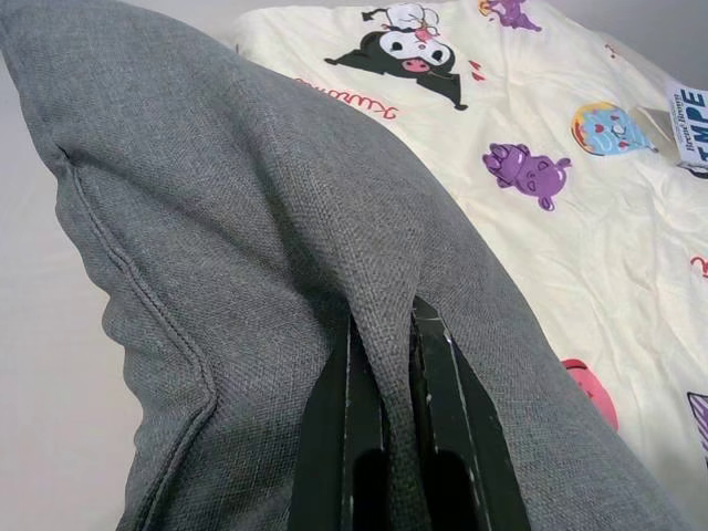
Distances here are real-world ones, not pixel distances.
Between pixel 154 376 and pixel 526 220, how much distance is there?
19.25 inches

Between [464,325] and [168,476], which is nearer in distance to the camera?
[168,476]

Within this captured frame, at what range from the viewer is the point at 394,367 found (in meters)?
0.08

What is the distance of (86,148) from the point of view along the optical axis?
14.9 centimetres

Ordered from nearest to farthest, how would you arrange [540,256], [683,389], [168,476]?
[168,476], [683,389], [540,256]

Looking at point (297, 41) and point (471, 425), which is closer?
point (471, 425)

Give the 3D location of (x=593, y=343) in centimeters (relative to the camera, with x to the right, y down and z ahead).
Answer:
(21.8, 7.3, 42.4)

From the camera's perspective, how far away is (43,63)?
16.4cm

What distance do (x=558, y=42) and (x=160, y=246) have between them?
864mm

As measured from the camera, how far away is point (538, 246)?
0.50 metres

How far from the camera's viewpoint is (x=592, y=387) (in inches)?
15.43

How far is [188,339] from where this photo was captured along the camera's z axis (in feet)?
0.37

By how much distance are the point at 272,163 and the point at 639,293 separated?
47.6 centimetres

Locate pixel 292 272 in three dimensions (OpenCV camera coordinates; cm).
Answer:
(-1.7, 0.2, 11.8)

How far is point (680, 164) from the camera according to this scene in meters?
0.63

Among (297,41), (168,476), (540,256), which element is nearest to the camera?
(168,476)

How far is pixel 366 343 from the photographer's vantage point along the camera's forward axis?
0.08 metres

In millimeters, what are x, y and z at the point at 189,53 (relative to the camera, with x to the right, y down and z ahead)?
(-61, -76, 164)

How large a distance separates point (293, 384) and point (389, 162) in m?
0.08

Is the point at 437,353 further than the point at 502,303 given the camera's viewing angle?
No

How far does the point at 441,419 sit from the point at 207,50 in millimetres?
156

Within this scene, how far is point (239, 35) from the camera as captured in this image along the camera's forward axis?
2.296 ft

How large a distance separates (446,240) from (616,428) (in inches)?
12.70
